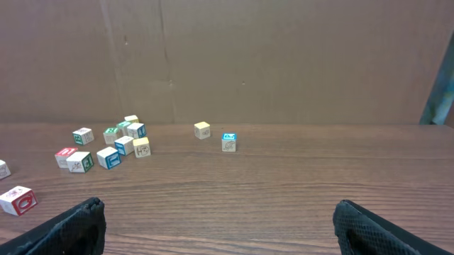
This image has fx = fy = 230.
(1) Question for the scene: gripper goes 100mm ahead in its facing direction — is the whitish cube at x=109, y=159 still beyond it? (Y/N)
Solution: Y
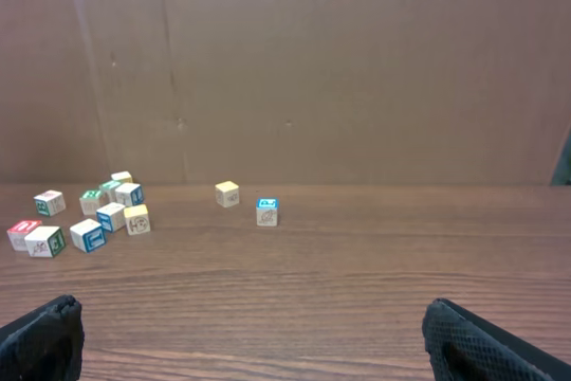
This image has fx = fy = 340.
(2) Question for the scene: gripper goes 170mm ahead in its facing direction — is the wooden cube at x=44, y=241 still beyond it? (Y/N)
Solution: Y
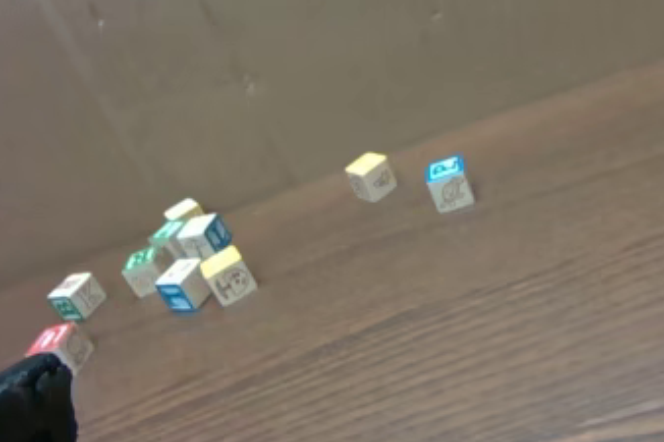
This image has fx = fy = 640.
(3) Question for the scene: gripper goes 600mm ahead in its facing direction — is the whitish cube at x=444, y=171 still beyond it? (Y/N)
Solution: N
